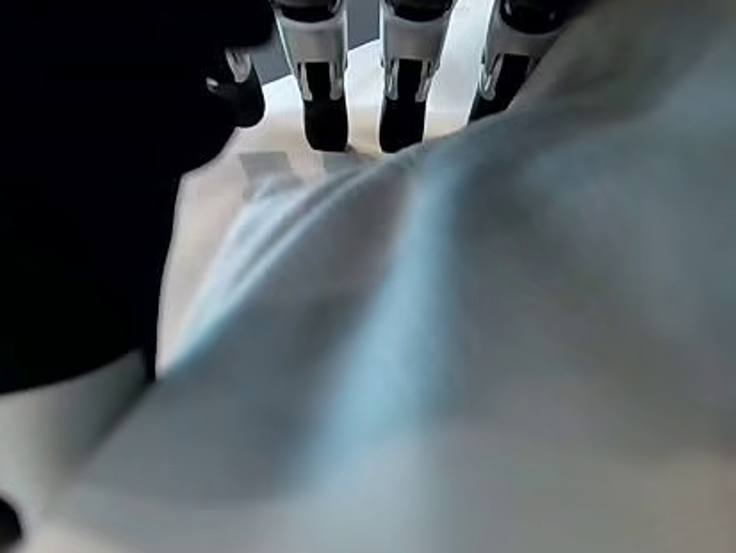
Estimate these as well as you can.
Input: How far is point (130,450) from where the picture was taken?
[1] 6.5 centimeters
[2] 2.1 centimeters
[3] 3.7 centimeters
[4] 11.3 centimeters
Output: [4] 11.3 centimeters
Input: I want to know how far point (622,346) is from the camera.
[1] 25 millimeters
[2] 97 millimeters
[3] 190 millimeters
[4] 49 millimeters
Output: [2] 97 millimeters
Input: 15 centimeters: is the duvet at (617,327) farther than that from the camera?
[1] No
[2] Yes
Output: [1] No
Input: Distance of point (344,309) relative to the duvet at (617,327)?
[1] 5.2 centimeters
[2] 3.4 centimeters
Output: [1] 5.2 centimeters
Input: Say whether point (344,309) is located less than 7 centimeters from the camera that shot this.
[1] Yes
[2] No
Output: [2] No
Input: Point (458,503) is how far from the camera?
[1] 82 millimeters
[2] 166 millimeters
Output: [1] 82 millimeters
